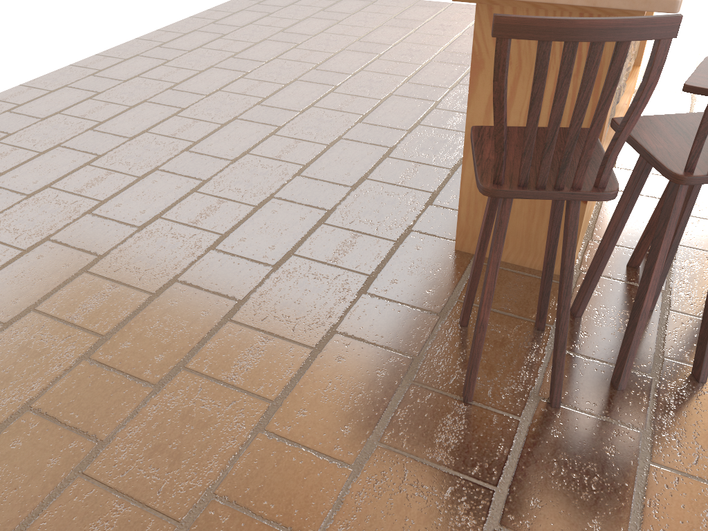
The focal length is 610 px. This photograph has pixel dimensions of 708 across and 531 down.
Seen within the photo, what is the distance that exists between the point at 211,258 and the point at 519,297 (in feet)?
4.69

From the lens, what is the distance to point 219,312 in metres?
2.61

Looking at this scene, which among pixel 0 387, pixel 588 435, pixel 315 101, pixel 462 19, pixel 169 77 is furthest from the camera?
pixel 462 19

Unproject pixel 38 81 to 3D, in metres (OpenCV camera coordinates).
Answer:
(-2.57, -1.50, 4.99)

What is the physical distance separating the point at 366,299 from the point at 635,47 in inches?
99.2

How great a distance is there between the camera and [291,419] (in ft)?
7.01

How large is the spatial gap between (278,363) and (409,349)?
1.68 feet

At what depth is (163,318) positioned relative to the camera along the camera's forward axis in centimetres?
259

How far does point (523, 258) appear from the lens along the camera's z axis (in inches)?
110

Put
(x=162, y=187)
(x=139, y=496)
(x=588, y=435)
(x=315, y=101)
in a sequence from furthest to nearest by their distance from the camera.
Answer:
(x=315, y=101) > (x=162, y=187) > (x=588, y=435) > (x=139, y=496)

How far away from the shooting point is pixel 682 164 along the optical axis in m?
1.76

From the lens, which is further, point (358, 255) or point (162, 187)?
point (162, 187)

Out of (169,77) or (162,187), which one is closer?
(162,187)

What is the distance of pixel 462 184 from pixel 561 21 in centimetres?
138

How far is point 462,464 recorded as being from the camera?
1971 millimetres

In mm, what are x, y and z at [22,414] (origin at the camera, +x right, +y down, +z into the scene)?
(-1183, 532, 2188)

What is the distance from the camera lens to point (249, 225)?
10.3ft

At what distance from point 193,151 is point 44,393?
6.57ft

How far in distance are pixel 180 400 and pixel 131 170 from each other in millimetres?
1940

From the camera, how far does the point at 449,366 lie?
7.61 feet

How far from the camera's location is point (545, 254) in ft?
7.26

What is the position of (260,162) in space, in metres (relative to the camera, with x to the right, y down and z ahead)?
(-0.57, -0.62, 3.71)

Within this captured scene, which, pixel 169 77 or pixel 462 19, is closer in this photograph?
pixel 169 77
